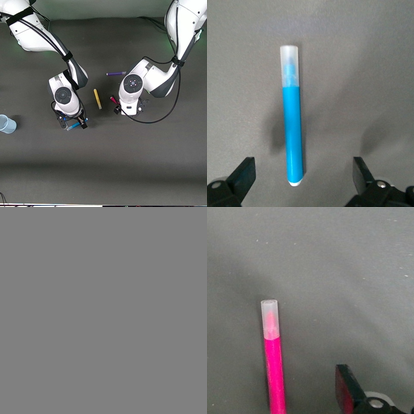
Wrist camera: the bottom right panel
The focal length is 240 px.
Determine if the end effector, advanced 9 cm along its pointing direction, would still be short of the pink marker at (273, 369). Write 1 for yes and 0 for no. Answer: 0
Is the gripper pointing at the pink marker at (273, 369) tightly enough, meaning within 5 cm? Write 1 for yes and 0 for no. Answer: 1
